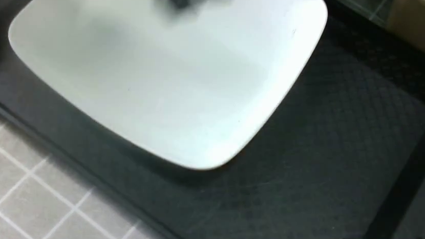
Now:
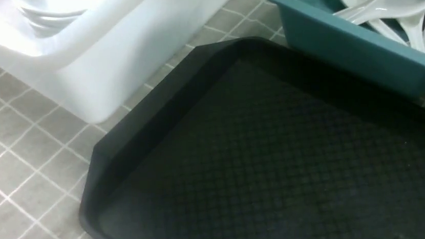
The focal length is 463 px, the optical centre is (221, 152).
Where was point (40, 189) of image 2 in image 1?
out of view
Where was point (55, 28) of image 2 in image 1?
out of view
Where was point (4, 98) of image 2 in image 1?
out of view
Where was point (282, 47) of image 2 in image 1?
out of view
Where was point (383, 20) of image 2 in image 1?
out of view
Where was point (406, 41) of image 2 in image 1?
out of view
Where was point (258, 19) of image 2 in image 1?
out of view
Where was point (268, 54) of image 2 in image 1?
out of view
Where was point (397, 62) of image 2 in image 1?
out of view
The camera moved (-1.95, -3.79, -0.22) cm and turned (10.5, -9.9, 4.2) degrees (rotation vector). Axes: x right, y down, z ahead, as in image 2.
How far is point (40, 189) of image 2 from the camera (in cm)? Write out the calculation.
In image 1: out of view, so can't triangulate
Estimated depth ≈ 47.4 cm
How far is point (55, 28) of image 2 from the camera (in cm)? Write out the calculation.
In image 1: out of view, so can't triangulate
Estimated depth ≈ 48.3 cm
